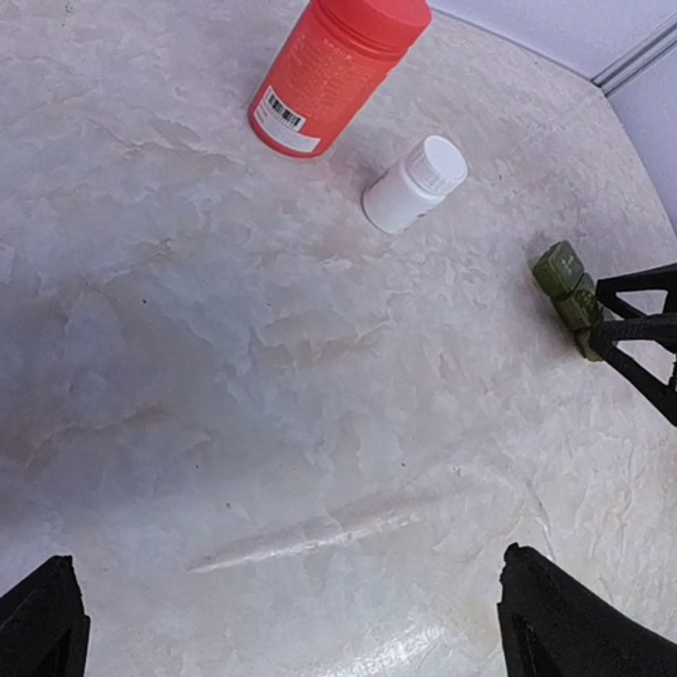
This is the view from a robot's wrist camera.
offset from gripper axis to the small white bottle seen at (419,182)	right 2.7 in and up 2.1 in
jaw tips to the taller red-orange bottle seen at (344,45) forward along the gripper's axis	6.6 in
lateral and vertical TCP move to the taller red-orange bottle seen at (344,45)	right 1.0 in and up 4.7 in
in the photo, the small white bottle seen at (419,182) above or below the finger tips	above
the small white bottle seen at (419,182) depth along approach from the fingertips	7.3 in
